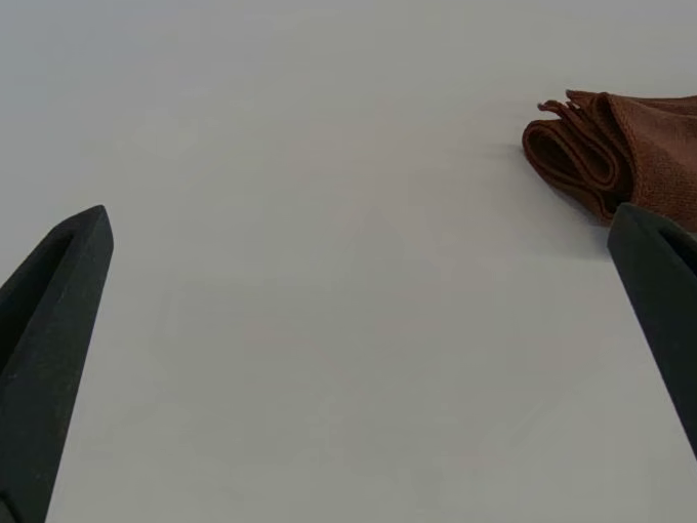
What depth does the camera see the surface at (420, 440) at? 21.1 centimeters.
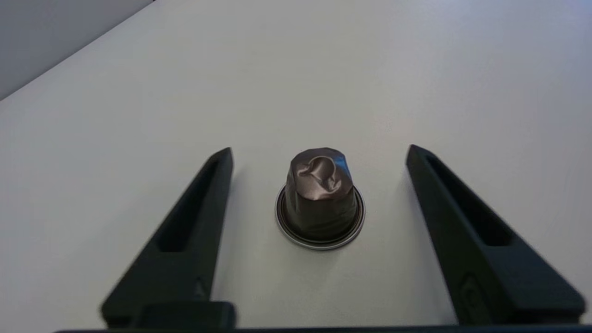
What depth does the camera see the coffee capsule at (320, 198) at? 10.1 centimeters.
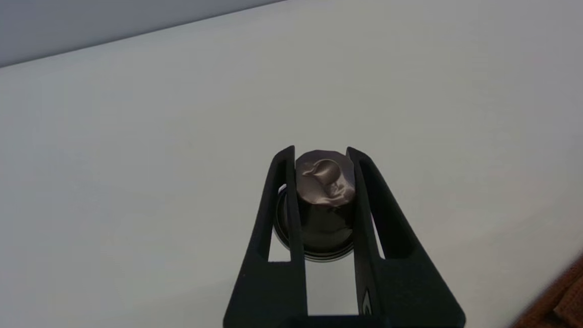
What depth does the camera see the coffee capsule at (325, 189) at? 10.6 centimeters.
